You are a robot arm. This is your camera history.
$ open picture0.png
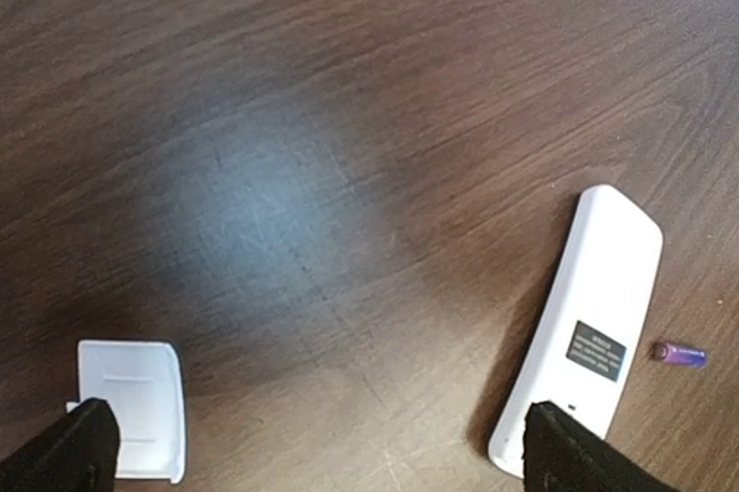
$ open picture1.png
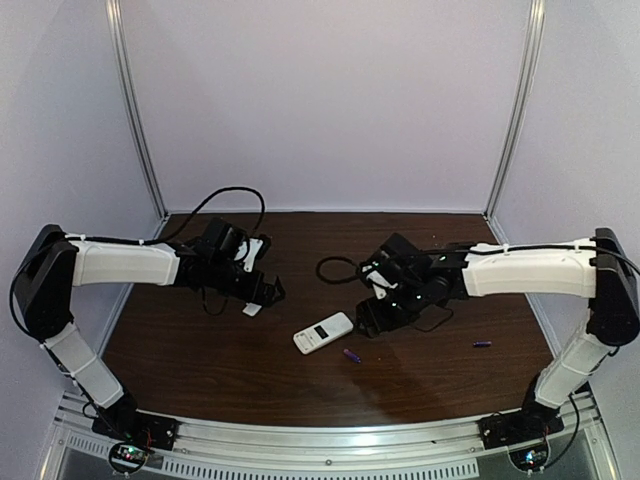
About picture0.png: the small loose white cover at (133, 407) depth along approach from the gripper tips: 3.8 centimetres
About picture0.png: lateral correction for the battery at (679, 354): right
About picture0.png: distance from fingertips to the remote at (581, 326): 13.9 centimetres
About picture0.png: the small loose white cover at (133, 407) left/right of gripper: left
